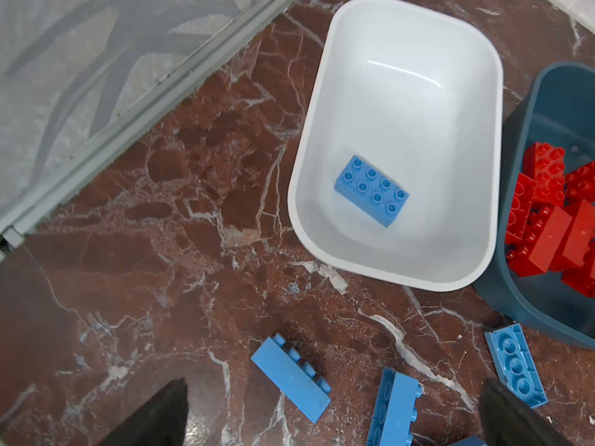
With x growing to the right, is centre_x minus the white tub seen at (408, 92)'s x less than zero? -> yes
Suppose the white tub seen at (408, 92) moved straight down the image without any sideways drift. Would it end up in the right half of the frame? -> yes
